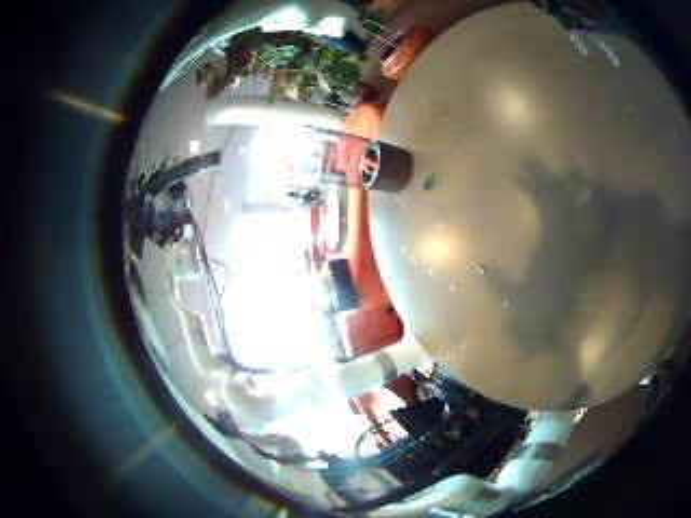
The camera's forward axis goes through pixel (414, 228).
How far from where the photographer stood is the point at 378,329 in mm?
1512

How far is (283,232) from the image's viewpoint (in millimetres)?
3866

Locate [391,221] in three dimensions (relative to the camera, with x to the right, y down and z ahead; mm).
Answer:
(-63, -19, 439)

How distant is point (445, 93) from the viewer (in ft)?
0.925

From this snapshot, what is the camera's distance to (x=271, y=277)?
10.429ft

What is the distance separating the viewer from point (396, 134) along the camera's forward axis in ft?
1.393

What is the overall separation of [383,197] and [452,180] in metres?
0.254

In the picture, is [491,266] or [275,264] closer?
[491,266]

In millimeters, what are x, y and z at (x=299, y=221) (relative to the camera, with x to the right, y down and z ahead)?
(-3379, -201, 4091)

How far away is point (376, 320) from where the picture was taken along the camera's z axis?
4.854 feet

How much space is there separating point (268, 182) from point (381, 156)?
198.32 inches

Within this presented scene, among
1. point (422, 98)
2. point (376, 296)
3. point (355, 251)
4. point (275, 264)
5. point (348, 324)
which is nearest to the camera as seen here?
point (422, 98)

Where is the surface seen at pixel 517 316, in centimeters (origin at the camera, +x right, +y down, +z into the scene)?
(15.0, 13.0, 19.5)

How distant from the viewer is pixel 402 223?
1.314ft

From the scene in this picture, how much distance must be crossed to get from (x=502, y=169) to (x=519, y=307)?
204 mm

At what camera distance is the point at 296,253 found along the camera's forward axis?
4218 mm

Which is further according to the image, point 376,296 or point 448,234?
point 376,296

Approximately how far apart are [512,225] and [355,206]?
0.950 metres

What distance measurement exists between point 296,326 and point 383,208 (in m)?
4.332

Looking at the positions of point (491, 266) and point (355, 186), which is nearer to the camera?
point (491, 266)

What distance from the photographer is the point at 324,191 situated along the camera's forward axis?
4249mm

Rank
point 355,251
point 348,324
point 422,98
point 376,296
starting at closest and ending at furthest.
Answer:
1. point 422,98
2. point 355,251
3. point 376,296
4. point 348,324

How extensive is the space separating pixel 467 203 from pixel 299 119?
322.9 cm
